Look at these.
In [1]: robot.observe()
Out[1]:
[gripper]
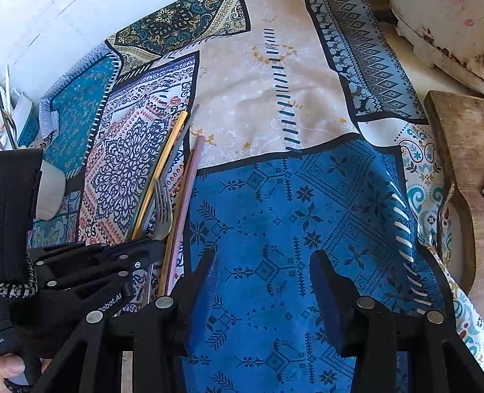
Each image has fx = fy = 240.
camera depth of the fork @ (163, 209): 22.1 cm
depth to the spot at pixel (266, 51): 24.9 cm
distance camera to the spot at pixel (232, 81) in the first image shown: 25.1 cm
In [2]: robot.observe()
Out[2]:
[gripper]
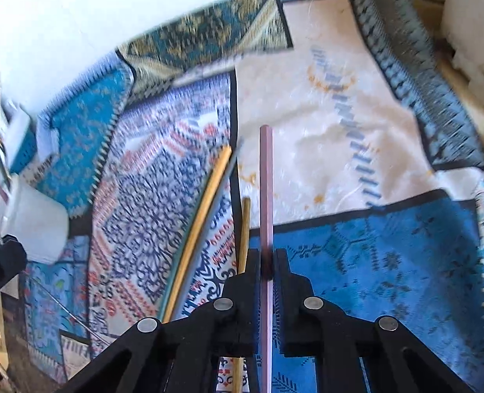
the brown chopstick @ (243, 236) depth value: 17.3 cm
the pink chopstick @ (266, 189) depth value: 12.1 cm
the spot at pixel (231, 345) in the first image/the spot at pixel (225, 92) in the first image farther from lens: The spot at pixel (225, 92) in the first image
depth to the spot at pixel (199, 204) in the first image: 21.3 cm
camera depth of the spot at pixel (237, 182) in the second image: 19.1 cm
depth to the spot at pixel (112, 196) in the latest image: 23.4 cm
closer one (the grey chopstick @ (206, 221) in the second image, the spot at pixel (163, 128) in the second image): The grey chopstick @ (206, 221) in the second image
